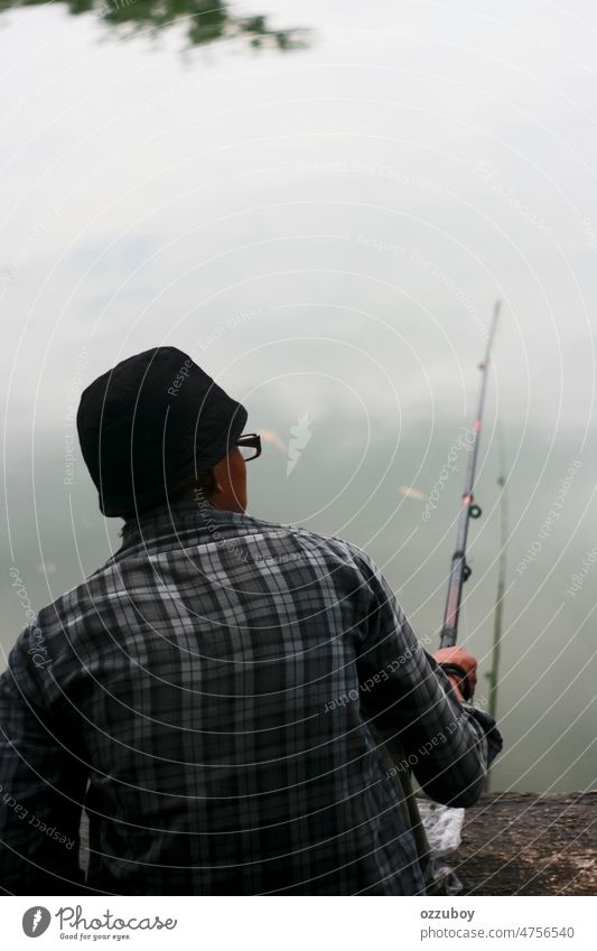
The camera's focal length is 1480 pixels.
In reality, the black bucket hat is twenty-four centimetres wide.
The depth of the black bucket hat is two hundred twenty-seven centimetres.
